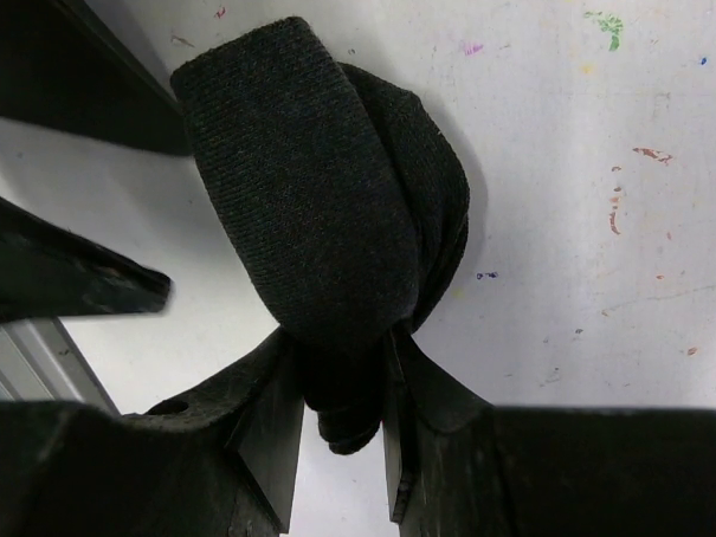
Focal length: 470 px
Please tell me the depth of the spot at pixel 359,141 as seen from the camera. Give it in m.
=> It's roughly 0.101 m from the lens.
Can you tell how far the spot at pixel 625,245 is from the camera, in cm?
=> That's 12.5 cm.
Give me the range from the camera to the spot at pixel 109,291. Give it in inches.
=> 3.9 in or so.
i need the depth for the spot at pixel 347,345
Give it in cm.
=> Close to 11.5 cm.
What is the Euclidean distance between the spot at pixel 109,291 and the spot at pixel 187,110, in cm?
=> They're about 4.2 cm apart.
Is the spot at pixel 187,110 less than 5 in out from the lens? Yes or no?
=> yes
